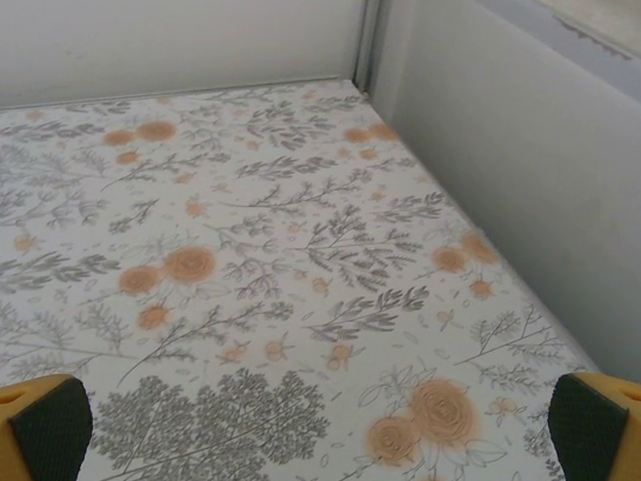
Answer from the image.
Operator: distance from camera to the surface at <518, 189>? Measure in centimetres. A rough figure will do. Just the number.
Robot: 51
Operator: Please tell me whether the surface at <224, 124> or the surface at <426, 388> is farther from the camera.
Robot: surface at <224, 124>
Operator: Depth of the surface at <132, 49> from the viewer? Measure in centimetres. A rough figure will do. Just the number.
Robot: 57
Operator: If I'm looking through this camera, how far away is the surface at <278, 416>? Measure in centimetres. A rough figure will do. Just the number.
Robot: 30
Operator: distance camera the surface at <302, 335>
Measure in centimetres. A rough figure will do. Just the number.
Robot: 34
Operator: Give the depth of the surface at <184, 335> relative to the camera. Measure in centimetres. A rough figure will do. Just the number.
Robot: 33
